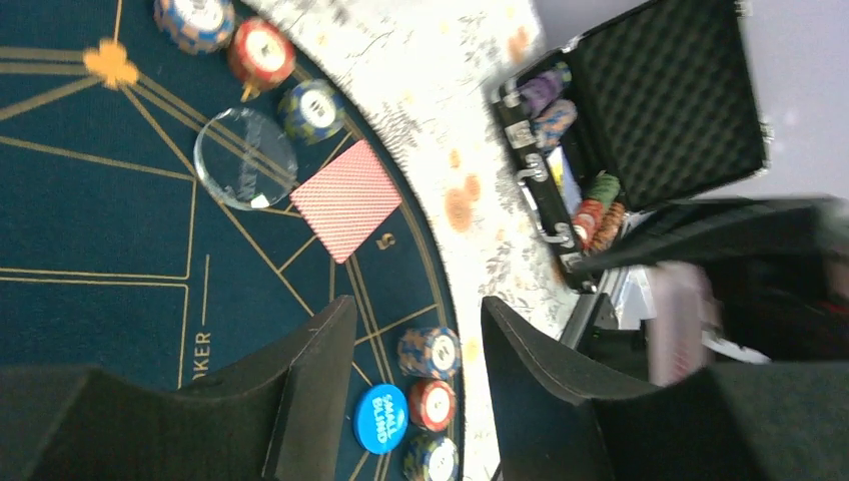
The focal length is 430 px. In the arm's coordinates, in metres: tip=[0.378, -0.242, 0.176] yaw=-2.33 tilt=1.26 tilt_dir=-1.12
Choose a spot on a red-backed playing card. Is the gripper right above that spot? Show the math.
Red-backed playing card: at (345, 199)
Going straight down, the gripper lands at: (226, 317)
Gap right in the image ≈ 0.081 m
Gap up in the image ≈ 0.093 m
Image right, in the arm's axes = (cos(yaw), sin(yaw)) = (cos(-2.33), sin(-2.33)) = (-0.688, -0.725)
Image up, in the arm's axes = (-sin(yaw), cos(yaw)) = (0.725, -0.688)
Move = gap right × image right + gap up × image up = 0.081 × (-0.688, -0.725) + 0.093 × (0.725, -0.688) = (0.012, -0.123) m
Goal = tip + move = (0.378, -0.242) + (0.012, -0.123) = (0.390, -0.365) m
Distance to move = √(0.012² + (-0.123)²) = 0.124 m
Lined up (within 0.02 m)? 0.124 ≥ 0.02, so no
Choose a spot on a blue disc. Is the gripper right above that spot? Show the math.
Blue disc: at (381, 416)
Going straight down, the gripper lands at: (226, 317)
Gap right in the image ≈ 0.121 m
Gap up in the image ≈ -0.068 m
Image right, in the arm's axes = (cos(yaw), sin(yaw)) = (cos(-2.33), sin(-2.33)) = (-0.688, -0.725)
Image up, in the arm's axes = (-sin(yaw), cos(yaw)) = (0.725, -0.688)
Move = gap right × image right + gap up × image up = 0.121 × (-0.688, -0.725) + (-0.068) × (0.725, -0.688) = (-0.133, -0.041) m
Goal = tip + move = (0.378, -0.242) + (-0.133, -0.041) = (0.245, -0.283) m
Distance to move = √((-0.133)² + (-0.041)²) = 0.139 m
Lined up (within 0.02 m)? 0.139 ≥ 0.02, so no
